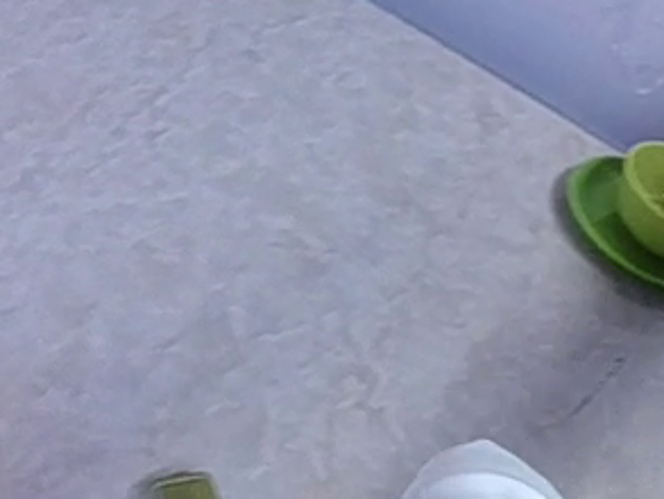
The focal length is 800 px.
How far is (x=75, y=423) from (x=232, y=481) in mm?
83

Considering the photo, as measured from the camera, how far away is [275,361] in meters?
0.444

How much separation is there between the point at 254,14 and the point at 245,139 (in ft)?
0.588

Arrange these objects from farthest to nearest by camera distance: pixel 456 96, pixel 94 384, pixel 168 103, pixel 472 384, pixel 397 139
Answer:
pixel 456 96, pixel 397 139, pixel 168 103, pixel 472 384, pixel 94 384

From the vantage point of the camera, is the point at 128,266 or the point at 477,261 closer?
the point at 128,266

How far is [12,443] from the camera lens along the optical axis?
1.206ft

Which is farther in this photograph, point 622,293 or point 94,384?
point 622,293

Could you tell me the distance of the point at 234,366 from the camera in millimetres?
435

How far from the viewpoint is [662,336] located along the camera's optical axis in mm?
530

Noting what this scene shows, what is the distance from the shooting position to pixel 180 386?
0.417 meters

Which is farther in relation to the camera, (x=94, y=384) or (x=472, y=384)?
(x=472, y=384)

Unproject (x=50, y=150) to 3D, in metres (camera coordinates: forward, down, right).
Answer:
(0.511, -0.061, -0.189)

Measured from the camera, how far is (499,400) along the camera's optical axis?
18.18 inches

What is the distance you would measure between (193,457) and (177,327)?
8.1 cm

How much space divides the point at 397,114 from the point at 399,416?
28.7cm

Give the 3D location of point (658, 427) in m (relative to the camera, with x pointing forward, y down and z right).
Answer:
(0.471, 0.117, 0.202)

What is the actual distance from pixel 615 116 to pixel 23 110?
1.828ft

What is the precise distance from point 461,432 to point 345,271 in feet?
0.418

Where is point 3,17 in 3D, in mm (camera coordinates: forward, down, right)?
(599, -179, -273)

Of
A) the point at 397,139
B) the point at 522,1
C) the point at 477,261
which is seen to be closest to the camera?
the point at 477,261

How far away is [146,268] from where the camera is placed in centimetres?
46.7

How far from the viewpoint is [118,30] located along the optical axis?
626 millimetres

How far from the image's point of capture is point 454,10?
811 mm
